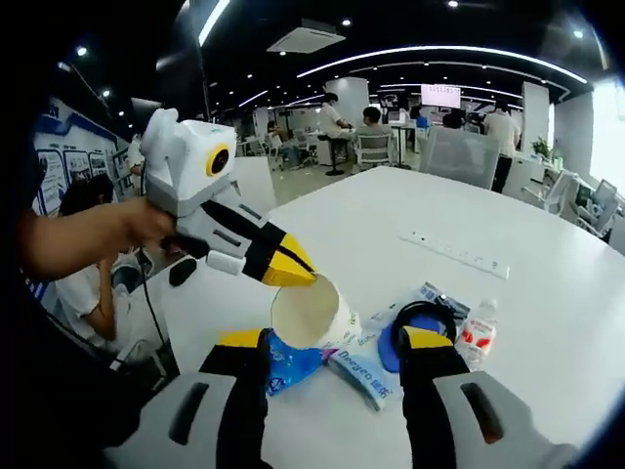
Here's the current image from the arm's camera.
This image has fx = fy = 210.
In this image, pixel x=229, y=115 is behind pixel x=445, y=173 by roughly 390.1 centimeters.
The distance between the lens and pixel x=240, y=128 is 522.0 centimeters.
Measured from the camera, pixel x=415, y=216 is 60.5 centimeters away.
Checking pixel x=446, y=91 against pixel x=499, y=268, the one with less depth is pixel x=499, y=268.
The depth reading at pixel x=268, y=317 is 35.2 centimeters.
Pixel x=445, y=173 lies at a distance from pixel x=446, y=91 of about 241.2 centimeters.
